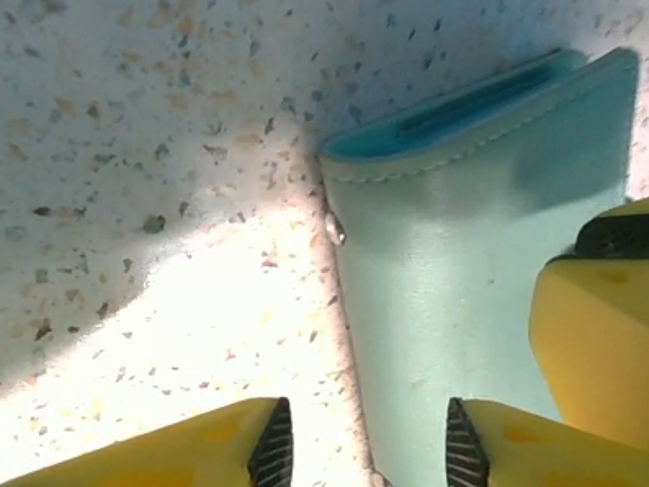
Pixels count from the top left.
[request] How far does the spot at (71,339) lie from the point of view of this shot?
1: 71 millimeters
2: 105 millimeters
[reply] 2
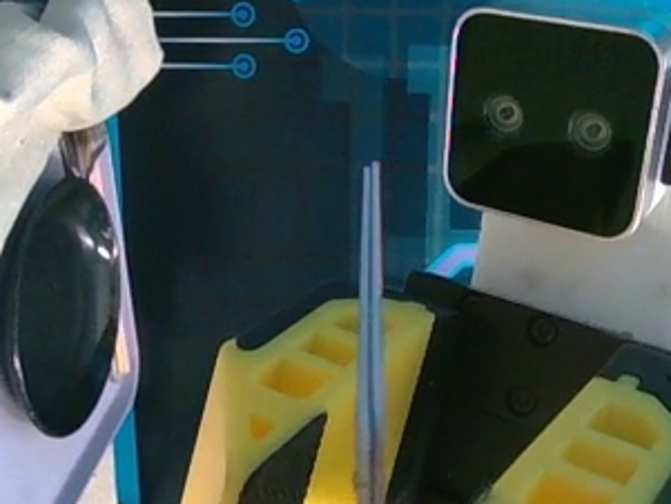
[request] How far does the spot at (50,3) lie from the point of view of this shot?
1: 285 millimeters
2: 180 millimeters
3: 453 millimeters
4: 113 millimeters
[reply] 3
